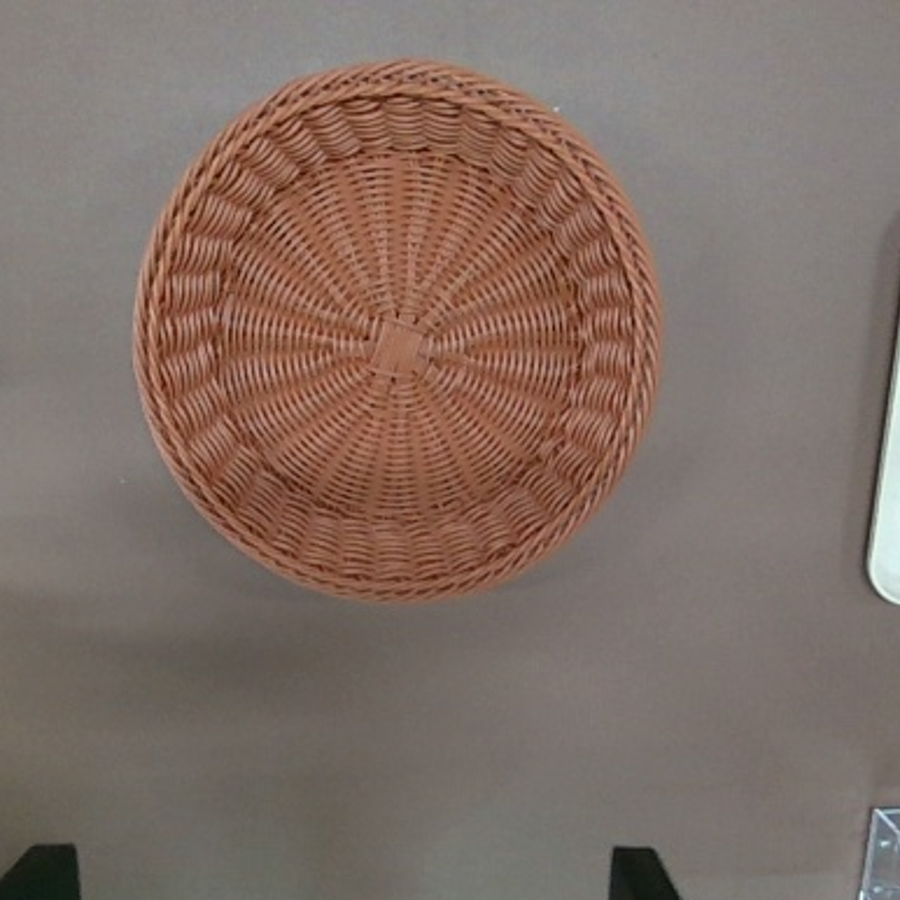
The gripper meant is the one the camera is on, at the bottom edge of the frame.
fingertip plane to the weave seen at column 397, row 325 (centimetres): 41
